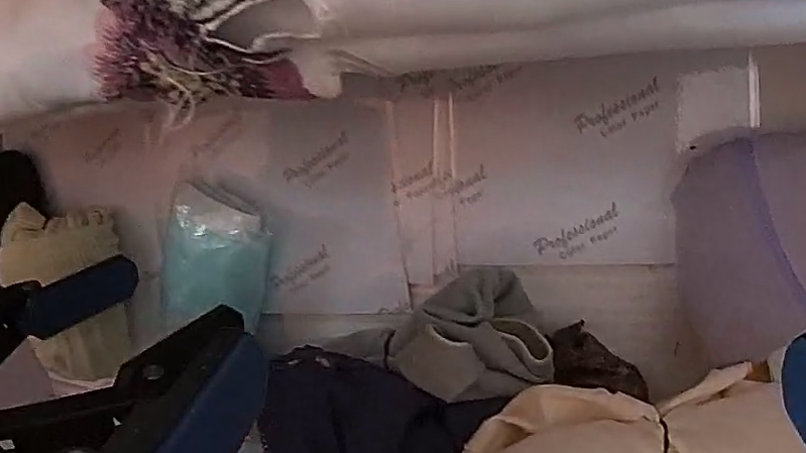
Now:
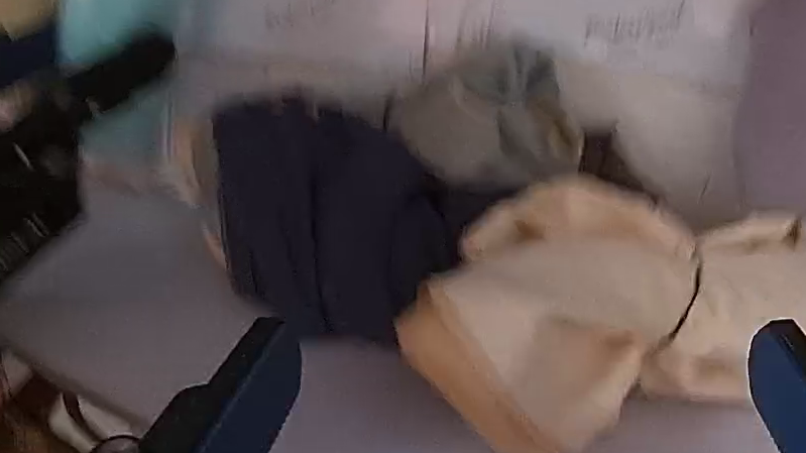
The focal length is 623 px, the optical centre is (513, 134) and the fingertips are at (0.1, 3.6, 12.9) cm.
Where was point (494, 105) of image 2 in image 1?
[466, 330]
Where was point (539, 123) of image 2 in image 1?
[508, 337]
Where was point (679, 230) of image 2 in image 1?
[641, 404]
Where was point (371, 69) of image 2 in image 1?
[368, 313]
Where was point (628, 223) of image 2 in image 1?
[596, 407]
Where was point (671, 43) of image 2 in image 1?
[614, 234]
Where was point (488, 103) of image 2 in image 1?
[461, 329]
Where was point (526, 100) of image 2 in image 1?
[493, 319]
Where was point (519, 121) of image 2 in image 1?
[489, 339]
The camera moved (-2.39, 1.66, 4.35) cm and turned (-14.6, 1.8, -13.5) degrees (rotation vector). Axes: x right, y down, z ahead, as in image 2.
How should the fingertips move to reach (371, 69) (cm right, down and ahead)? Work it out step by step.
In image 1: (368, 313)
Lens distortion: too large to triangulate
Depth by eye ≈ 23.9 cm
Right of the camera ≈ -5.6 cm
Down from the camera ≈ -2.6 cm
From the fingertips = (right, down, depth) - fingertips = (-5.6, -2.6, 23.9) - (0.1, 3.6, 12.9) = (-5.7, -6.2, 11.0) cm
Would closing now pinch that exact spot? no
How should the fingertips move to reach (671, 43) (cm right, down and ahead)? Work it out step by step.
In image 1: (614, 234)
Lens distortion: small
Corrected for the turn = (614, 234) rotated by (14.6, -1.8, 13.5) degrees = (586, 94)
Parallax in x = 586 - 671 = -85 px
Pixels from centre = 586 - 513 = 73 px
Depth = (focal length * move right - pixels from centre * move ahead) / parallax = (623 * (-2.39) - 73 * 4.35) / (-85) = (-1488.97 - 317.55) / (-85) = -1806.52 / (-85) = 21.3 cm
Right of the camera ≈ 5.6 cm
Down from the camera ≈ -3.2 cm
From the fingertips = (right, down, depth) - fingertips = (5.6, -3.2, 21.3) - (0.1, 3.6, 12.9) = (5.5, -6.8, 8.4) cm
Would closing now pinch that exact spot? no
